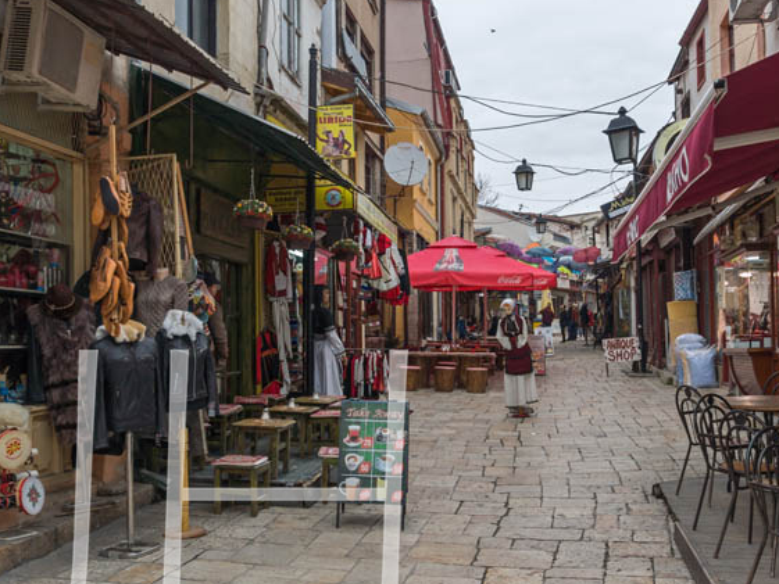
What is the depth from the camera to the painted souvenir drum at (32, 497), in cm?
497.3
